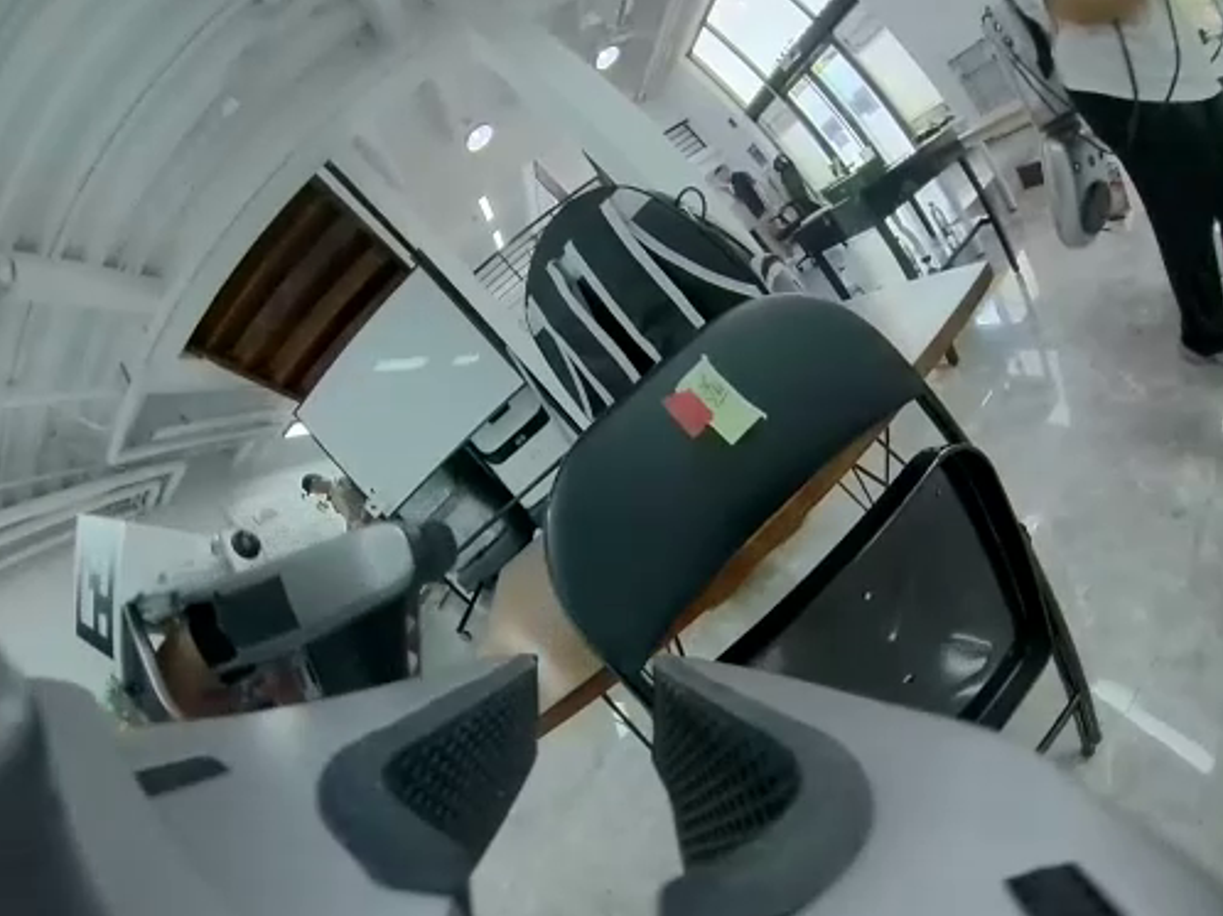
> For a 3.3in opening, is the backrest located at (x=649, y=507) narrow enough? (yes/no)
No.
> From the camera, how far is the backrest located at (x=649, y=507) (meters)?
Approx. 0.338m.
